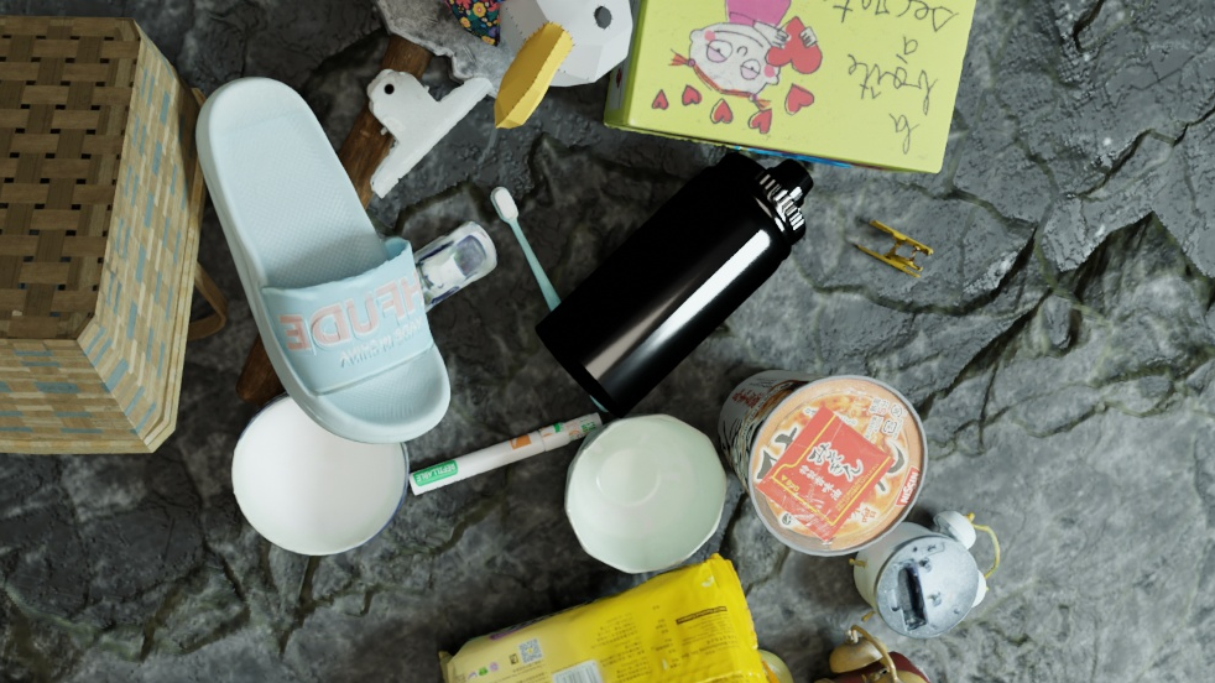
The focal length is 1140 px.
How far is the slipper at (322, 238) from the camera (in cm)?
70.2
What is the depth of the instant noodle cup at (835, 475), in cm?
80.2
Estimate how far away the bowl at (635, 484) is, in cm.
82.5
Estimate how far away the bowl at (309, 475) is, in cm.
78.7
